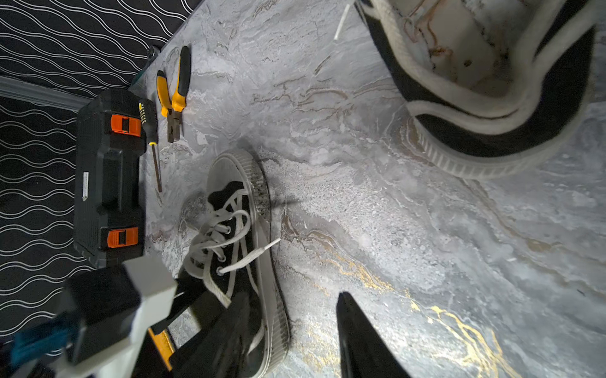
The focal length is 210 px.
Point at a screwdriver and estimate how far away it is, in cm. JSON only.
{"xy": [146, 105], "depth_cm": 45.2}
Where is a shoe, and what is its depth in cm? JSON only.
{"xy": [236, 243], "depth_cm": 24.8}
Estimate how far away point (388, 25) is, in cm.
11.7
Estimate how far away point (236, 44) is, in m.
0.313
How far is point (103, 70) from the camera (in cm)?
55.0
